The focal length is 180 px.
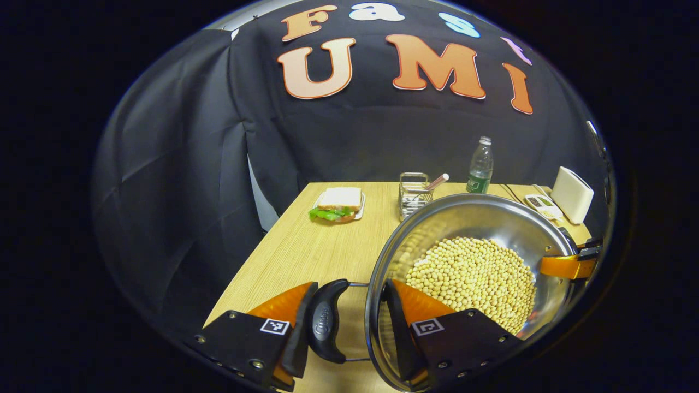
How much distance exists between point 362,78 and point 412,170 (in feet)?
1.57

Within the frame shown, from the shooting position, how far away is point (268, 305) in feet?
0.27

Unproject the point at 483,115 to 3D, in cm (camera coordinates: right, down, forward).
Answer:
(54.6, -38.9, 47.5)

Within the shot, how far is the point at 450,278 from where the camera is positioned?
169 millimetres

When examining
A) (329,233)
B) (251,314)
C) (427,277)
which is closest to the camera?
(251,314)

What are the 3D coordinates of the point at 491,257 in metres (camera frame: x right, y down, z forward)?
(0.209, 0.098, 0.180)

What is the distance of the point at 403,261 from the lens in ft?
0.58

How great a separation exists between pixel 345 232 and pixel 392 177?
483 mm

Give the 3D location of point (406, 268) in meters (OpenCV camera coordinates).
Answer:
(0.065, 0.090, 0.179)

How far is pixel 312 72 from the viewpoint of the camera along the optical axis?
1.513 feet

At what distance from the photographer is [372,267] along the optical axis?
27.3cm

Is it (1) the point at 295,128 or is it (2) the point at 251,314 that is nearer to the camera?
(2) the point at 251,314

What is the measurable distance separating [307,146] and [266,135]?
0.20 m

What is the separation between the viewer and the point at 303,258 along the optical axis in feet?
0.98

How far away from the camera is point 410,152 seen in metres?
0.67

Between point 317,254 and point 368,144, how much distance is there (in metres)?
0.54

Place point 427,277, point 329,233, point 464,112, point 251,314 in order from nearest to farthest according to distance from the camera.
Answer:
point 251,314, point 427,277, point 329,233, point 464,112

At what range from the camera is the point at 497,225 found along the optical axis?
0.19 meters

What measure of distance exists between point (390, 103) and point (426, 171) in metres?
0.36

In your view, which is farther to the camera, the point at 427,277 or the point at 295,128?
the point at 295,128

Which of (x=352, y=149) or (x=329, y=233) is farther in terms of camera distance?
(x=352, y=149)

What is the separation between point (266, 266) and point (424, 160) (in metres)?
0.70

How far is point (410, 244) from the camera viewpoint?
181 millimetres
